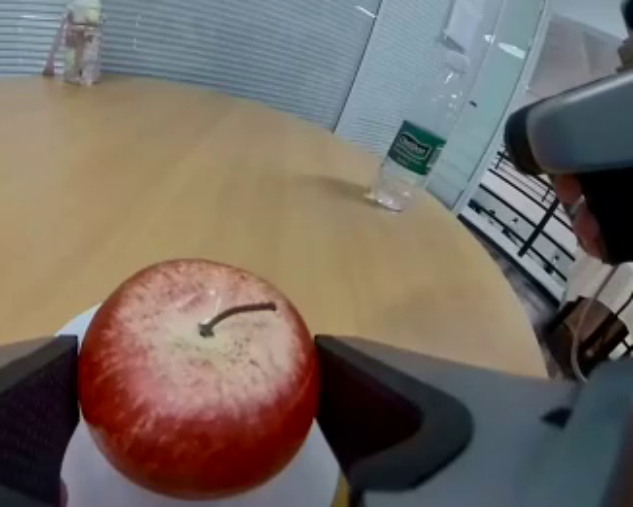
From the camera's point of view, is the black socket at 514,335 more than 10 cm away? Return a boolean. I don't see a black socket.
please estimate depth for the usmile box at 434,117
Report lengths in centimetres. I can't spot any usmile box.
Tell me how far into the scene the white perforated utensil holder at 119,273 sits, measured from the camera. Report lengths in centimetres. This photo doesn't show any white perforated utensil holder.
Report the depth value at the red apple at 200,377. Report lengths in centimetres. 7.3 cm
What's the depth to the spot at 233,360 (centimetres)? 7.9 cm
